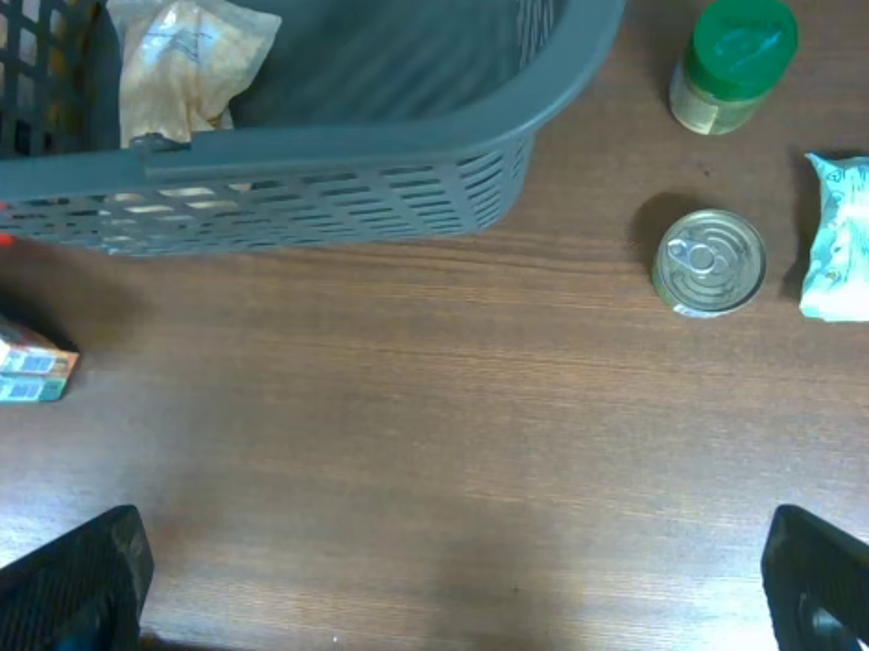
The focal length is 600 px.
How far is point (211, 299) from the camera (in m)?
0.509
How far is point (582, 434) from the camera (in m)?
0.456
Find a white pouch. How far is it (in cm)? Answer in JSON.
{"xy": [866, 238], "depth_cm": 41.7}
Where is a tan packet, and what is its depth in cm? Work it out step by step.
Location: (179, 61)
Opposite edges: (120, 71), (264, 58)
Size in the image = sqrt((264 - 120)^2 + (71 - 58)^2) = 145 px
Actual size ≈ 12.1 cm
Distance = focal length * actual size / size in the image = 600 * 12.1 / 145 = 50.1 cm
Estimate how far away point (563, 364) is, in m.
0.464
